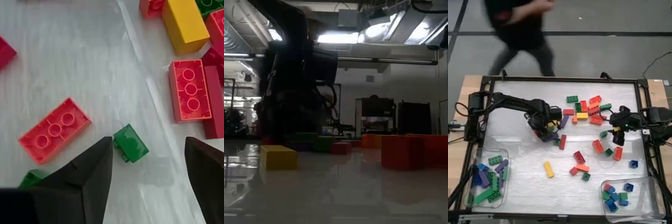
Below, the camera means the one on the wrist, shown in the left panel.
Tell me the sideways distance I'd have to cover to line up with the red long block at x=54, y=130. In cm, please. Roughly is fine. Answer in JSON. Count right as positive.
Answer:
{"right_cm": -8}
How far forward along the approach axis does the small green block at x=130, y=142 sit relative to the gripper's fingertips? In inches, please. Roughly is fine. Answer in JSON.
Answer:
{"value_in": 3}
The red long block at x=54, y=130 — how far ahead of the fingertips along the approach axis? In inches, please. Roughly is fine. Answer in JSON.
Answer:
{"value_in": 3}
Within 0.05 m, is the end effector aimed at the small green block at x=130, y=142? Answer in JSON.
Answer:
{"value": true}
